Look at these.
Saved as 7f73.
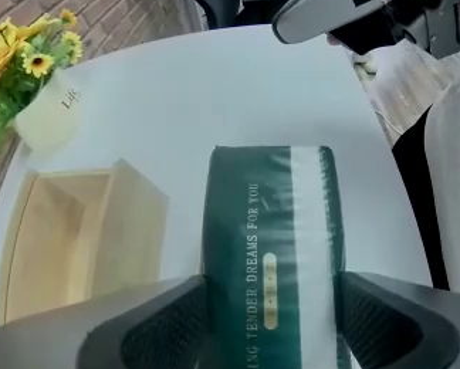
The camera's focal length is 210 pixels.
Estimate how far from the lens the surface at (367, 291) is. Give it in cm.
Approx. 6.4 centimetres.
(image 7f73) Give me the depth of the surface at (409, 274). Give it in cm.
Approx. 14.4 centimetres.
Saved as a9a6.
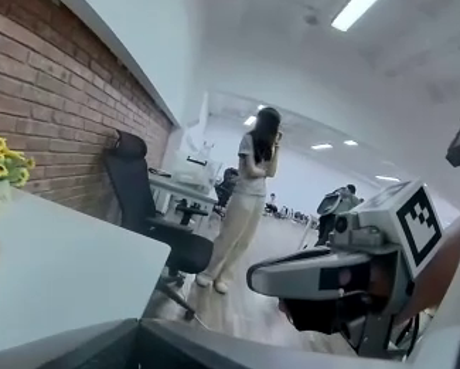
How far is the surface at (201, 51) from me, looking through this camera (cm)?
Approx. 292.9 centimetres.
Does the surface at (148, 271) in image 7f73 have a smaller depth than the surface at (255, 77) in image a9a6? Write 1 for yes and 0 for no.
1
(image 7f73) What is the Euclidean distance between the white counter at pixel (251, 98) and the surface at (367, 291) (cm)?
Approx. 25.0 centimetres.
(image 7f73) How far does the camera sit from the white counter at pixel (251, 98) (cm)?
Approx. 26.1 centimetres.
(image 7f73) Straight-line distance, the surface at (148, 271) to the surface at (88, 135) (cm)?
Approx. 22.9 centimetres.
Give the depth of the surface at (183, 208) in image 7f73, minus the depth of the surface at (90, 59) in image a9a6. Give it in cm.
-55.8 centimetres.
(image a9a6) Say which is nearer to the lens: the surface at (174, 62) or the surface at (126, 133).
The surface at (126, 133).
